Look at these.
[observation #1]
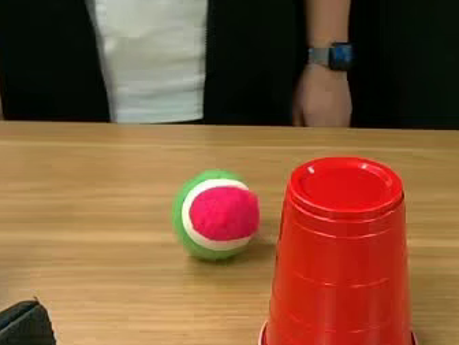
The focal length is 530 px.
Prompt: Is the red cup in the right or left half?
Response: Right

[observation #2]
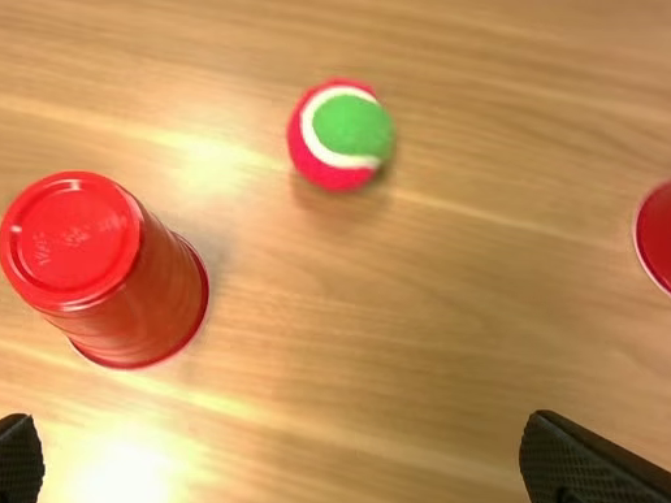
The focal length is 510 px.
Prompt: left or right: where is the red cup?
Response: Left

